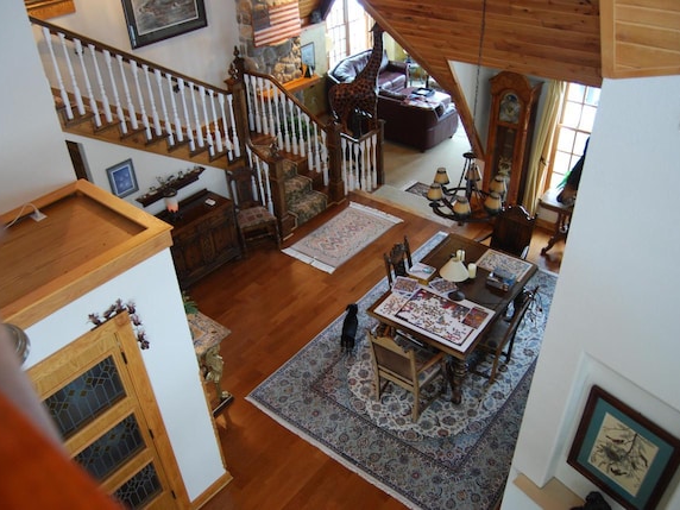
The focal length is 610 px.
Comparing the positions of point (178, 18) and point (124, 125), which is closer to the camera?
point (124, 125)

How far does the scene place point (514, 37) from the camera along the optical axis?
5963mm

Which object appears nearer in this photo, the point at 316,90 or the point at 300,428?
the point at 300,428

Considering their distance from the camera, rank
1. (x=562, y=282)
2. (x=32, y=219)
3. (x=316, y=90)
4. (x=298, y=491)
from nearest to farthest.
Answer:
(x=562, y=282) < (x=32, y=219) < (x=298, y=491) < (x=316, y=90)

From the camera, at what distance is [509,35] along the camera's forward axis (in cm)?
595

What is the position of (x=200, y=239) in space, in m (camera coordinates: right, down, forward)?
(-1.64, -0.18, 7.12)

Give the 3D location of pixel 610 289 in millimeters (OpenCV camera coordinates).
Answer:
(1312, 167, 2945)

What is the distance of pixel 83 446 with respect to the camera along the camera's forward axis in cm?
379

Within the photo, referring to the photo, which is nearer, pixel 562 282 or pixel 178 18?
pixel 562 282

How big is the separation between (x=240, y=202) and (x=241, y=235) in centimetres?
59

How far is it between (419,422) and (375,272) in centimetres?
228

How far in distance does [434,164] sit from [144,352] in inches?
280

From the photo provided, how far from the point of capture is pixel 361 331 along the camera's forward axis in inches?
259

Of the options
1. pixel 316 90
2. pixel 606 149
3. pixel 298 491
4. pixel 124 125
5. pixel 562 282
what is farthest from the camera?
pixel 316 90

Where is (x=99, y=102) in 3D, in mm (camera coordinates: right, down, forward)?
(-2603, -1645, 6532)

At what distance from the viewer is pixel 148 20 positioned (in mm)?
7685

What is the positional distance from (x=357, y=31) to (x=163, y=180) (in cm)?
681

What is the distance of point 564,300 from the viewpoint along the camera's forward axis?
3193mm

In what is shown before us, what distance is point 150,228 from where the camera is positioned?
3642 mm

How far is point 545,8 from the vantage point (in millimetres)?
5116

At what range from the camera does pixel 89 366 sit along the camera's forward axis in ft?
11.8

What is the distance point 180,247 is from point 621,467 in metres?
5.03

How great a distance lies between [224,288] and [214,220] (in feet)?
2.68
